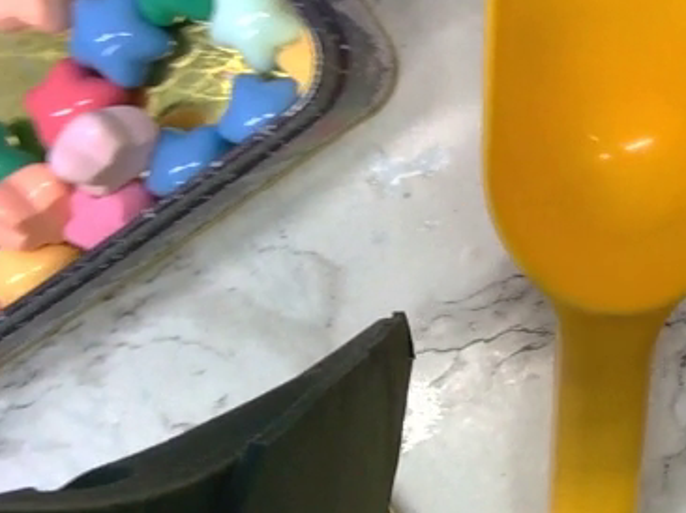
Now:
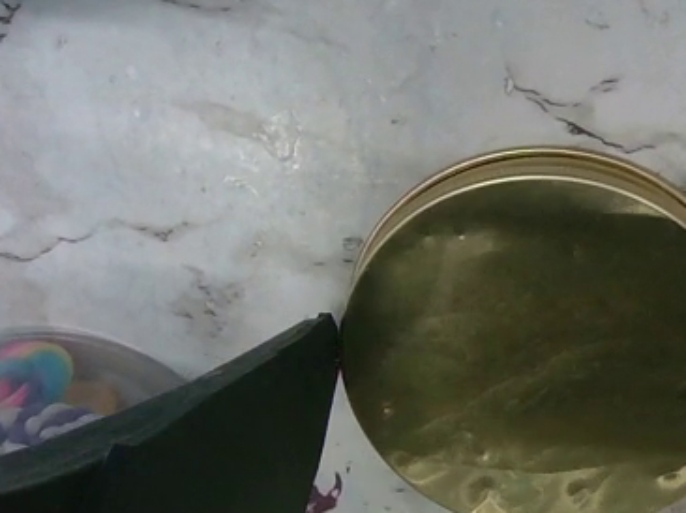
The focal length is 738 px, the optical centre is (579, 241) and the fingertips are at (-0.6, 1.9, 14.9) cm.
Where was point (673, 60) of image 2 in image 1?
[248, 373]
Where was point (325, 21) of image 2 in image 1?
[52, 435]
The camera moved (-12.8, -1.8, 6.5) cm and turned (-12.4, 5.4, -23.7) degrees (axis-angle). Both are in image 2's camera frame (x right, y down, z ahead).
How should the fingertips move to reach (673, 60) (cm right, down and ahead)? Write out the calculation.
Same point in image 1: (248, 373)
Lens distortion: small
With the camera's turn undone = (248, 373) rotated by (12.4, -5.4, 23.7) degrees = (167, 52)
Shift in x = 167 − 673 = -506 px
Pixels from centre = 167 − 579 = -412 px
Depth = (focal length × move right − pixels from centre × move ahead) / shift = (738 × (-12.8) − (-412) × 6.5) / (-506) = (-9446.4 − (-2678)) / (-506) = -6768.4 / (-506) = 13.4 cm
Right of the camera = (x − centre x) × depth / focal length = (673 − 579) × 13.4 / 738 = 1.7 cm
Down from the camera = (y − centre y) × depth / focal length = (60 − 241) × 13.4 / 738 = -3.3 cm
From the fingertips = (right, down, depth) − fingertips = (1.7, -3.3, 13.4) − (-0.6, 1.9, 14.9) = (2.3, -5.2, -1.5) cm
Between the fingers? no
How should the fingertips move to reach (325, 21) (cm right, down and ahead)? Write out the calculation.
Same point in image 1: (52, 435)
Lens distortion: small
With the camera's turn undone = (52, 435) rotated by (12.4, -5.4, 23.7) degrees = (-63, 26)
Shift in x = -63 − 325 = -388 px
Pixels from centre = -63 − 579 = -642 px
Depth = (focal length × move right − pixels from centre × move ahead) / shift = (738 × (-12.8) − (-642) × 6.5) / (-388) = (-9446.4 − (-4173)) / (-388) = -5273.4 / (-388) = 13.6 cm
Right of the camera = (x − centre x) × depth / focal length = (325 − 579) × 13.6 / 738 = -4.7 cm
Down from the camera = (y − centre y) × depth / focal length = (21 − 241) × 13.6 / 738 = -4.1 cm
From the fingertips = (right, down, depth) − fingertips = (-4.7, -4.1, 13.6) − (-0.6, 1.9, 14.9) = (-4.1, -6.0, -1.3) cm
Between the fingers? no
